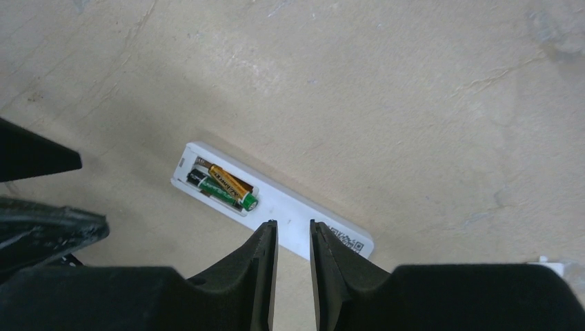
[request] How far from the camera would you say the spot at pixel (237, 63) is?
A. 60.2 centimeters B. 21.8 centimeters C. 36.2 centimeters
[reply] B.
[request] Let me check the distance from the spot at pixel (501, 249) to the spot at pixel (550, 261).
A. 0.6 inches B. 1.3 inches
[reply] B.
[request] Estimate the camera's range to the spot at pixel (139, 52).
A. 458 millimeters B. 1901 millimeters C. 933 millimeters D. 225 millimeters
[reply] D.
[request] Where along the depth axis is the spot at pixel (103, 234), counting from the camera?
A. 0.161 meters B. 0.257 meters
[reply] A.
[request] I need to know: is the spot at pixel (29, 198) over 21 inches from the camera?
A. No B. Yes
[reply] A.
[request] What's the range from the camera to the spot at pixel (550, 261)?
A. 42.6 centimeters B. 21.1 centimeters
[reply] B.
